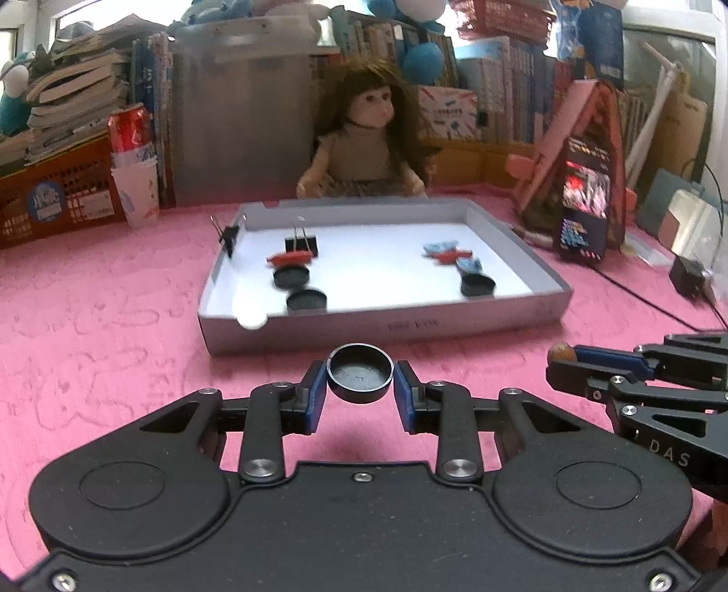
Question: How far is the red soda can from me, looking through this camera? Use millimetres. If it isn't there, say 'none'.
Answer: 350 mm

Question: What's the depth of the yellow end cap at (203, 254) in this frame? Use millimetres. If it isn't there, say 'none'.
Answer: none

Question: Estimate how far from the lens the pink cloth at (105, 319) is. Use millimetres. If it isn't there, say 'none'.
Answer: 247 mm

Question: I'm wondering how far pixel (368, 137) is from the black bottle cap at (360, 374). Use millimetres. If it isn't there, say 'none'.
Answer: 385 mm

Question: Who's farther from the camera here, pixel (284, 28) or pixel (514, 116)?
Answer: pixel (514, 116)

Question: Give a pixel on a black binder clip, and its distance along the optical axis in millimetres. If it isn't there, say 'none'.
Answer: (300, 244), 349 mm

